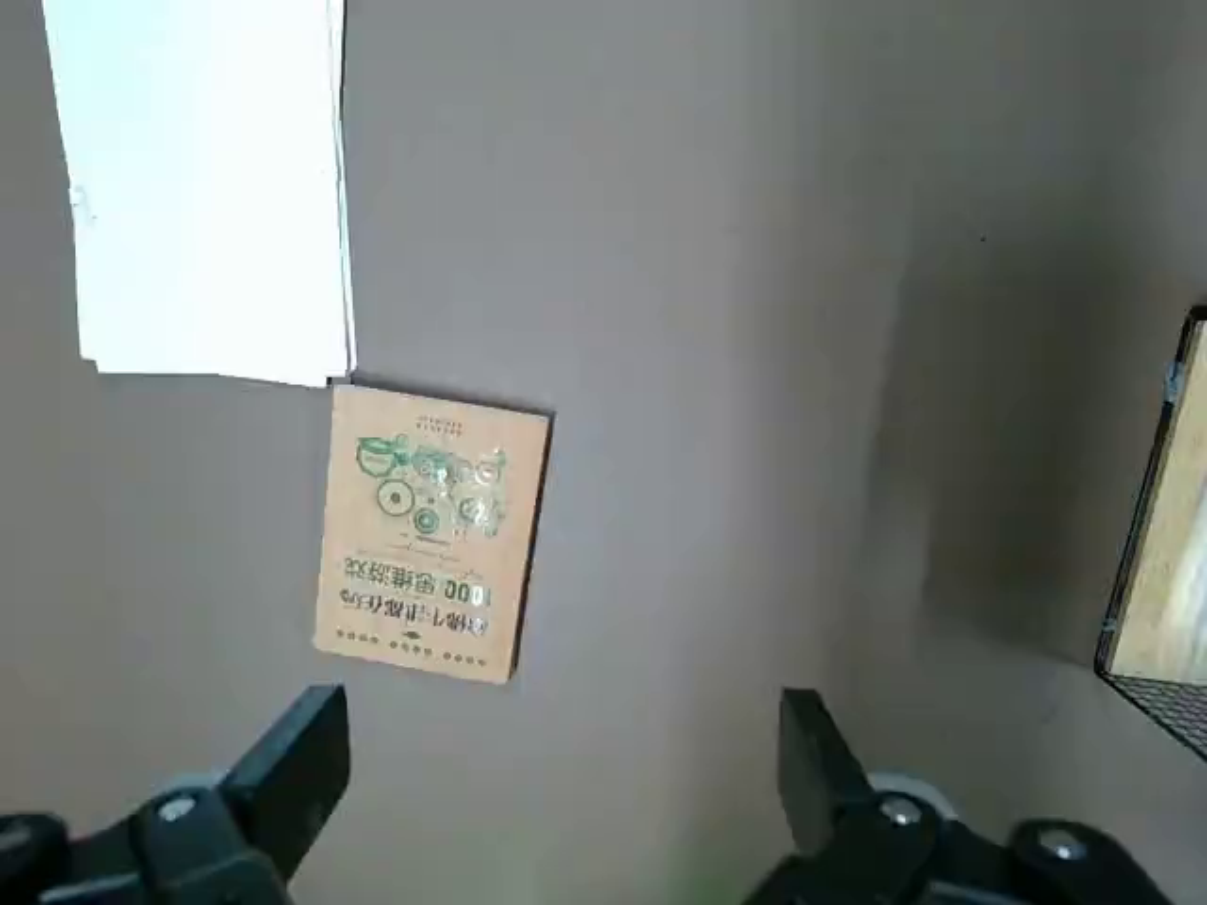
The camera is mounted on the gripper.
estimated width of the kraft-brown book at column 436, row 534 (centimetres): 17.3
dist the kraft-brown book at column 436, row 534 to the table at column 661, row 564 (centimetres): 18.4
range to the table at column 661, row 564 (centimetres): 60.3
